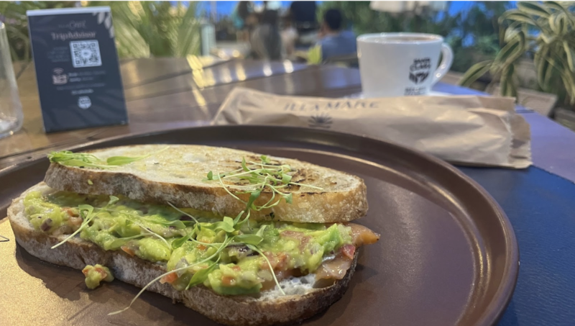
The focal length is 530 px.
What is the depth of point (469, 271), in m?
0.266
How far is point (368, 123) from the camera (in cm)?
43.2
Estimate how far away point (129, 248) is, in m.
0.268
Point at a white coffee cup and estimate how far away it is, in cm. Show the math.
Position in the image: (401, 63)
Edge pixels: (359, 67), (453, 57)
Apparent size = √((453 - 359)² + (67 - 57)²) = 95 px
Real size ≈ 9.0 cm
Depth = focal length × real size / apparent size = 530 × 9.0 / 95 = 50.2 cm
